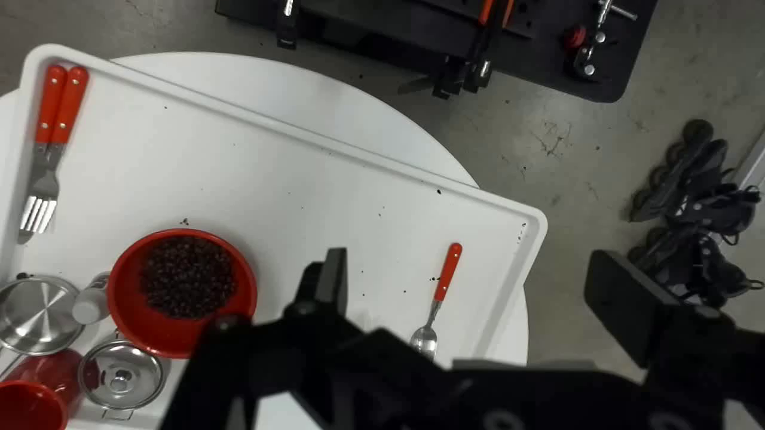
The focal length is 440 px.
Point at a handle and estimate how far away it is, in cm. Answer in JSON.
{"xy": [78, 76], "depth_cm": 48.6}
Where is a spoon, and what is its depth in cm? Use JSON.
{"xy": [423, 333], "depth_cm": 64.1}
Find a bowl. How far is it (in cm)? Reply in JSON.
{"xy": [163, 335], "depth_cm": 54.1}
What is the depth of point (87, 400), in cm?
58.1
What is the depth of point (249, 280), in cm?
52.7
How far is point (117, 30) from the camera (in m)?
1.171
